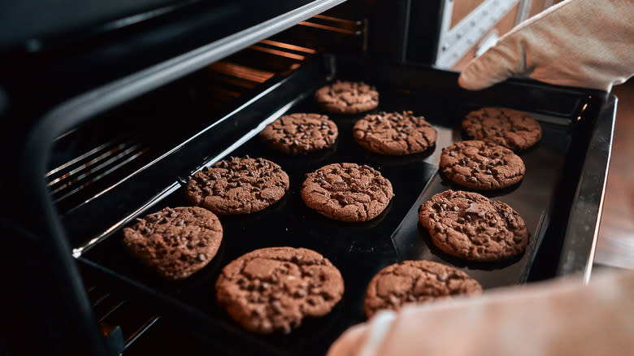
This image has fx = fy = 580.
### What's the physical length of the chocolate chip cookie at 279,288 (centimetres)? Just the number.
8.3

